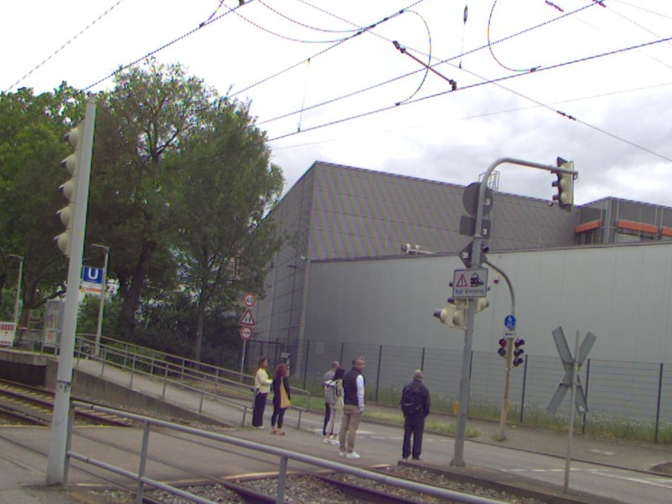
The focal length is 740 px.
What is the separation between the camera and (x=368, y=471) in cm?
1194

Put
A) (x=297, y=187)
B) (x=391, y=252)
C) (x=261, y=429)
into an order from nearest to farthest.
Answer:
(x=261, y=429) → (x=391, y=252) → (x=297, y=187)

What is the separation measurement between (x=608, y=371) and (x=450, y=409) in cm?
615

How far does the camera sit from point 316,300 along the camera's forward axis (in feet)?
136

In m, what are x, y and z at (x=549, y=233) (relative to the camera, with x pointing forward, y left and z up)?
(46.21, -13.18, 1.00)

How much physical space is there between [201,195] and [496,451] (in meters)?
20.0

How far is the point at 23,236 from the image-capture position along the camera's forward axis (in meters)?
50.4

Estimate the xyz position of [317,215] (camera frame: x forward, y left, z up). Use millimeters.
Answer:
(42690, 1041, 1962)

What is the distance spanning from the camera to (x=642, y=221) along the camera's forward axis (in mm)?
44183

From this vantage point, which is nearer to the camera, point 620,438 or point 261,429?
point 261,429

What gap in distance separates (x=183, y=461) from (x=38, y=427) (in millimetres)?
4859

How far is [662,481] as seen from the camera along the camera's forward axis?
16046mm

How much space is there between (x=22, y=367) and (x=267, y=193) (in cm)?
1418

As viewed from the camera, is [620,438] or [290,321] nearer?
[620,438]

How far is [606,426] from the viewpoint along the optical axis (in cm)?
2484

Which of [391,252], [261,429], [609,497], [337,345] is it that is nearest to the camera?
[609,497]

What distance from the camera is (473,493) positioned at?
11008 millimetres

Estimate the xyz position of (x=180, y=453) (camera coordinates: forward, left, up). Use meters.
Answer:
(11.67, 2.50, -3.09)

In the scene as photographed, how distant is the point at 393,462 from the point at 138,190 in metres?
29.2

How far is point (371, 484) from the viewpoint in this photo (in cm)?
1107

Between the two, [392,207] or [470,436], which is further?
[392,207]

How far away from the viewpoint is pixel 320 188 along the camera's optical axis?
42905mm

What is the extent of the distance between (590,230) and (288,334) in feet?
62.6
